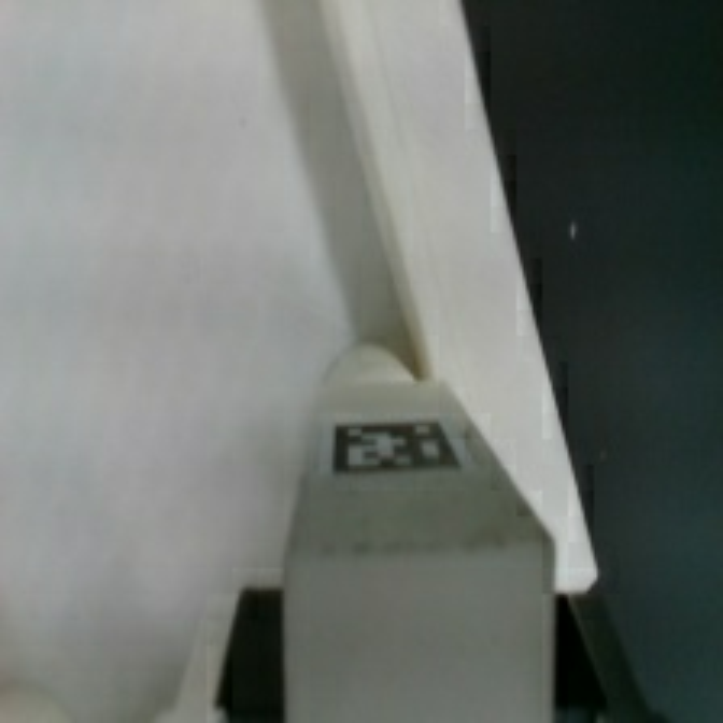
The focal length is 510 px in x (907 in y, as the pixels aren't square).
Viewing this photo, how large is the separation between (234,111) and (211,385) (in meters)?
0.043

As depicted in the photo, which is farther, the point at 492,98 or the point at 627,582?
the point at 627,582

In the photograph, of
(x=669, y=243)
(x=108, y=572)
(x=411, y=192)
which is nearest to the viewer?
(x=411, y=192)

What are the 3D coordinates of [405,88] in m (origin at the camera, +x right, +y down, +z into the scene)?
(0.009, -0.035, 0.120)

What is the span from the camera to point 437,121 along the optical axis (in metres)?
0.122

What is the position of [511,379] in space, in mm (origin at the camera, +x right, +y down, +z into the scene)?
(37, 3, 131)

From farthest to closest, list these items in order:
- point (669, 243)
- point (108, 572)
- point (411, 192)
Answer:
point (669, 243) > point (108, 572) > point (411, 192)

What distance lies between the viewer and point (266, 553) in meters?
0.150

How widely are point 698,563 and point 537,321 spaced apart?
0.080 m

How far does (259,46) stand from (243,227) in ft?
0.090

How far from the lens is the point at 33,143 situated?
0.430ft

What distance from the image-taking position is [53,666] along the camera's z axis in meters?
0.144

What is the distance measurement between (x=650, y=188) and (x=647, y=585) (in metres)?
0.076

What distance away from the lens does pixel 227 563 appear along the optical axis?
5.86 inches

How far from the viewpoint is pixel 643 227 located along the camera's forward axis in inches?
6.47

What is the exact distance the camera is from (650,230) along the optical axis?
0.165 meters

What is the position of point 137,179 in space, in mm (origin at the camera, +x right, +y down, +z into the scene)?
(-61, -26, 136)

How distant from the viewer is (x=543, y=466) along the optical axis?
0.134m

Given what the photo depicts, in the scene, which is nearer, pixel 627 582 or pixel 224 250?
pixel 224 250

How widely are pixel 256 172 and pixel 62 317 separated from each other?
5.5cm

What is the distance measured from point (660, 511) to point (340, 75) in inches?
5.29

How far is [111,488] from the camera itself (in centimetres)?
14.2

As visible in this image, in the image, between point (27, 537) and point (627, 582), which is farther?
point (627, 582)
